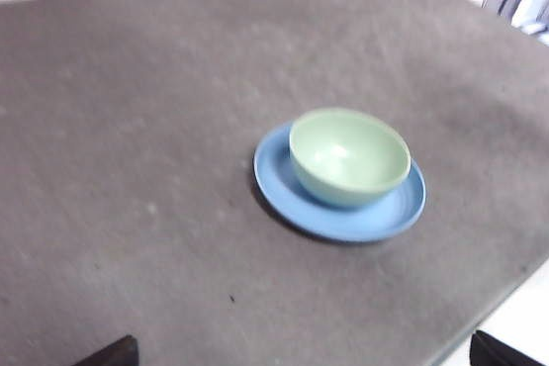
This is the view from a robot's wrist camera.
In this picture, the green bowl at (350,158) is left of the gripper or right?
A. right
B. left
A. right
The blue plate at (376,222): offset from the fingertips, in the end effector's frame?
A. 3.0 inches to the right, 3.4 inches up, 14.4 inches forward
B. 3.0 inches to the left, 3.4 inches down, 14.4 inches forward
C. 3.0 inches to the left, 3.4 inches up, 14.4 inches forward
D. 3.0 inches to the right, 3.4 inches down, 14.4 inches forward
D. 3.0 inches to the right, 3.4 inches down, 14.4 inches forward
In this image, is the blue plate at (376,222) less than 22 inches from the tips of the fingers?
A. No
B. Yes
B. Yes
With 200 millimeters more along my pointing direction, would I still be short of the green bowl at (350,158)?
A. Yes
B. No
A. Yes
